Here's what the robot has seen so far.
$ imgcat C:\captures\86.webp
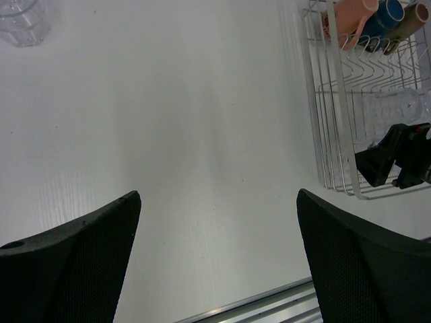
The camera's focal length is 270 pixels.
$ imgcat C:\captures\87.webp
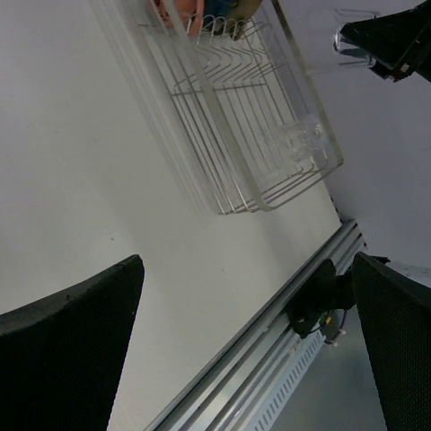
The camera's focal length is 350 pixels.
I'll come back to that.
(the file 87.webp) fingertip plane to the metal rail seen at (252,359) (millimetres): 93
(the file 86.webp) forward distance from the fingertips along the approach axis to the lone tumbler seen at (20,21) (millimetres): 245
